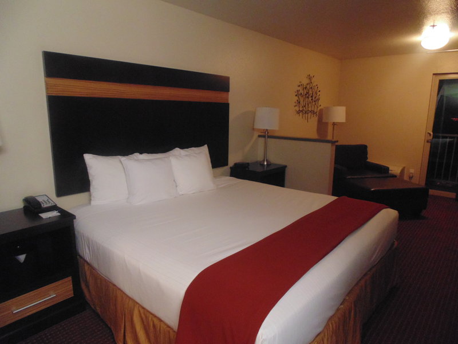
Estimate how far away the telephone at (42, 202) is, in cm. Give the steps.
Opposite edges: (23, 207), (56, 203)
Actual size across the line of sight ≈ 23.9 cm
Size in pixels = √((56 - 23)² + (207 - 203)²) = 33 px
Focal length ≈ 290 px
Distance from the camera = focal length × actual size / size in pixels = 290 × 23.9 / 33 = 210.0 cm
